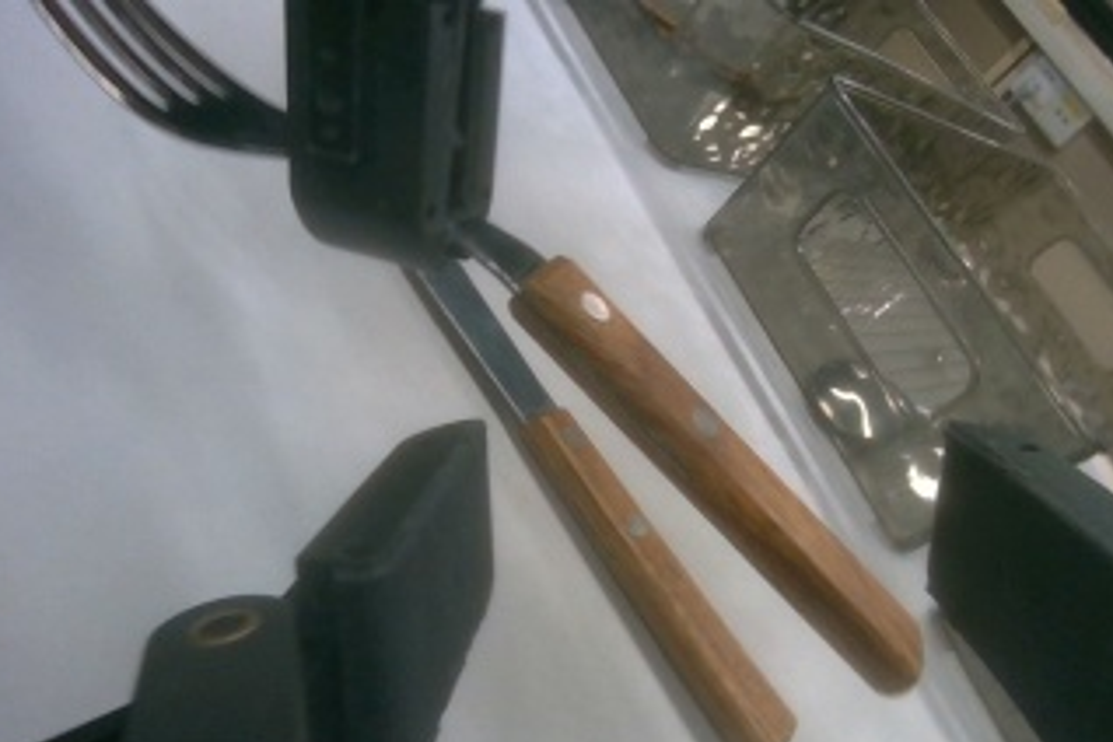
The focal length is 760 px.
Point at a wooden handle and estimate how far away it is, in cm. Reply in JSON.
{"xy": [565, 309], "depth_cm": 12.6}
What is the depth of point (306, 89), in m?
0.107
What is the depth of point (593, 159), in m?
0.291
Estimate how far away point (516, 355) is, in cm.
20.8
